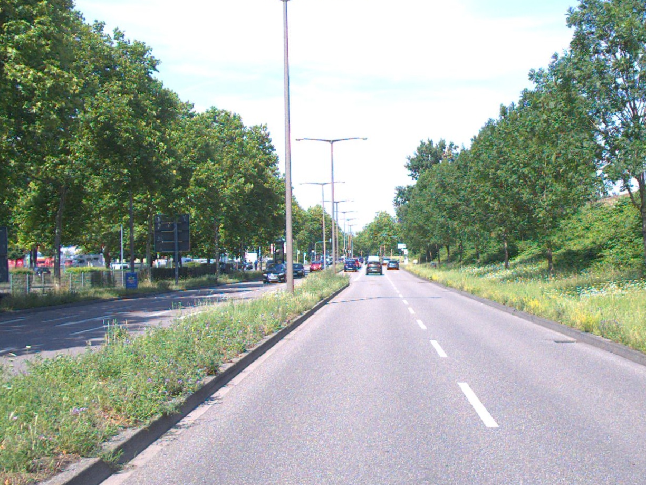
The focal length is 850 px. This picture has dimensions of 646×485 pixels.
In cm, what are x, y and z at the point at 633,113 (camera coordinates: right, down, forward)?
(967, -385, 2595)

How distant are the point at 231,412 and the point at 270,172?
7202cm

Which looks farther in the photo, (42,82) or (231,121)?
(231,121)

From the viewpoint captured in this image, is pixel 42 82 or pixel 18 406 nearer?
pixel 18 406

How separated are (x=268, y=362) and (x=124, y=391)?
17.5ft

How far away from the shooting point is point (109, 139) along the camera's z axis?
141ft

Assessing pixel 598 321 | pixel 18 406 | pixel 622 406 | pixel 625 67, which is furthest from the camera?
pixel 625 67

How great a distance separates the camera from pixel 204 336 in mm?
12020

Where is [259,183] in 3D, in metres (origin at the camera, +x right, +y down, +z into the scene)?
(-5.79, -5.16, 79.78)

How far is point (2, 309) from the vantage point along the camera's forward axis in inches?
1206

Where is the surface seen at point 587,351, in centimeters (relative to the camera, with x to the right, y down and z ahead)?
(459, 179, 1441)

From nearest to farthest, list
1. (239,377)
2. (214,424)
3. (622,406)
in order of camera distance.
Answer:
(214,424)
(622,406)
(239,377)

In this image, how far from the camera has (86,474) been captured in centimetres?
578

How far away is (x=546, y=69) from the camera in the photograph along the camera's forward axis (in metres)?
27.5

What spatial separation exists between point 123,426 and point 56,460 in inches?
54.6

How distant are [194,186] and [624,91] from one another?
34.8m

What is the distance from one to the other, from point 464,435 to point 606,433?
1308mm

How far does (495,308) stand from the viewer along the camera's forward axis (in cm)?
2791

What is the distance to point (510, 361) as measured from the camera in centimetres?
1293

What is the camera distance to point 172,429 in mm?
7848

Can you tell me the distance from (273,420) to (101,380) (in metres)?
1.64

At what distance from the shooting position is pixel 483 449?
23.0 feet

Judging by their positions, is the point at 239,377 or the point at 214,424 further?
the point at 239,377
